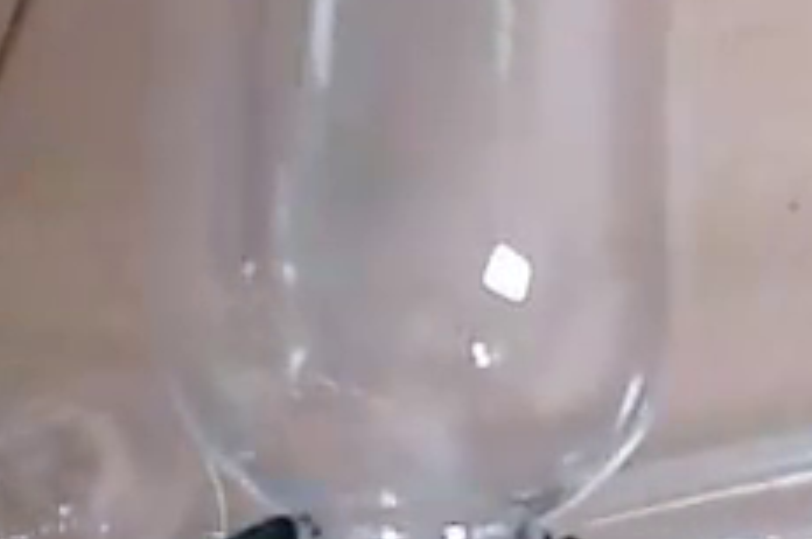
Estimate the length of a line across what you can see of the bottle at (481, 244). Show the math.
Actual size ≈ 5.2 cm
Opposite edges: (171, 239), (664, 247)
Size in pixels = √((664 - 171)² + (247 - 239)²) = 493 px
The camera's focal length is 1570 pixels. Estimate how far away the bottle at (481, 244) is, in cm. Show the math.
Distance = focal length × actual size / size in pixels = 1570 × 5.2 / 493 = 16.6 cm
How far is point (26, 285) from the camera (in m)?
0.170
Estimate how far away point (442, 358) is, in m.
0.159
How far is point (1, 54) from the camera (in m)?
0.167
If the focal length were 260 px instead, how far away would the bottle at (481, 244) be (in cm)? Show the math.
Distance = focal length × actual size / size in pixels = 260 × 5.2 / 493 = 2.7 cm
